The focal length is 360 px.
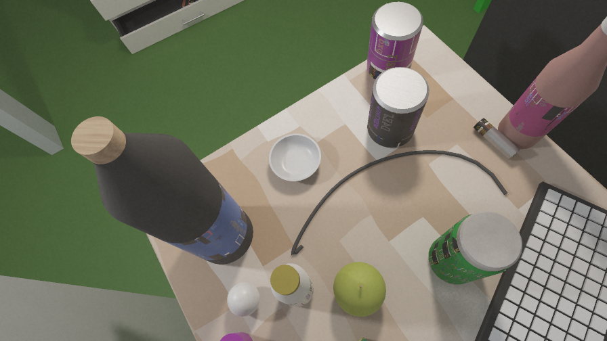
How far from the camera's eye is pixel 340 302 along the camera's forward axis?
1.442 ft

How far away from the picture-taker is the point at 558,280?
452 millimetres

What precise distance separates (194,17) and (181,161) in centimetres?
180.9

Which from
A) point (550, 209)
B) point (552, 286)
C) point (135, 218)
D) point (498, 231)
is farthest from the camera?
point (550, 209)

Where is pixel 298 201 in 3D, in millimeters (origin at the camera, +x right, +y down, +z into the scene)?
(-8, 47, 542)

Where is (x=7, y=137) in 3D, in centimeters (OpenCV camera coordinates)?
(-145.7, -16.2, 175.9)

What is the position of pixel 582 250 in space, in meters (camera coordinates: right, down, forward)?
(0.363, 0.104, 0.463)

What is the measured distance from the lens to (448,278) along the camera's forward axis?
45.2 centimetres

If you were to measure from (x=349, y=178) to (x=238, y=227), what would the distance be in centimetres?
19.2

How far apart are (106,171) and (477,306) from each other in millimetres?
458

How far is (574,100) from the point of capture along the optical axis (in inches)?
16.62

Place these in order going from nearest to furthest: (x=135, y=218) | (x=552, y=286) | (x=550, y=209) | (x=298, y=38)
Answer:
(x=135, y=218) < (x=552, y=286) < (x=550, y=209) < (x=298, y=38)

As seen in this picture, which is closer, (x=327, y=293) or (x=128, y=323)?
(x=327, y=293)

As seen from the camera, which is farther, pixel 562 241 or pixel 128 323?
pixel 128 323

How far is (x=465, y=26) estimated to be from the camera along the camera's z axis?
177.2cm

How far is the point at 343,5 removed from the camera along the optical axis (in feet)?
6.231

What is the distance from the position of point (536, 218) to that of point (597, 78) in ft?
0.625

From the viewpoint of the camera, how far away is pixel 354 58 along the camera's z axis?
69.18 inches

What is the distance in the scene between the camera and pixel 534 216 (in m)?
0.489

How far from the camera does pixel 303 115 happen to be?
600 millimetres

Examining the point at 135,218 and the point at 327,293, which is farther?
the point at 327,293

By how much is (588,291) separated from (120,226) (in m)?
1.569

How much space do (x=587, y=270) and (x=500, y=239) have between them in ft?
0.641
